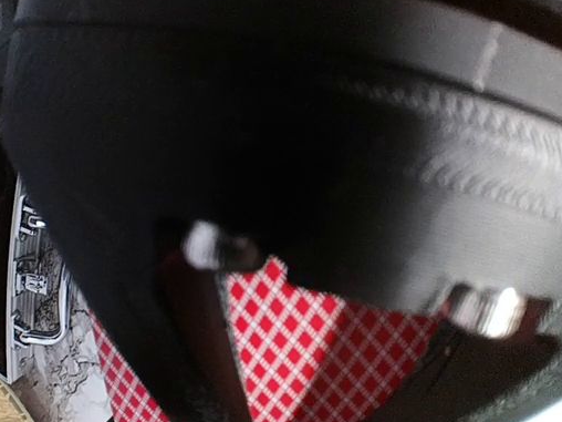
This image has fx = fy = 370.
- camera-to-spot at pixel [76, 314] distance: 24.7cm
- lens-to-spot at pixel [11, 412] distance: 27.1cm
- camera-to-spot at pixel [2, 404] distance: 27.1cm
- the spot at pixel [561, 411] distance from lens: 20.4cm
